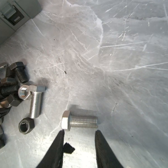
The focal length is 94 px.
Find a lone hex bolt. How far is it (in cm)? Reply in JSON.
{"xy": [80, 121], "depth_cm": 12.8}
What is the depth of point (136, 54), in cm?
14.2
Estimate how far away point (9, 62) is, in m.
0.192
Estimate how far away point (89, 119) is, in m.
0.129
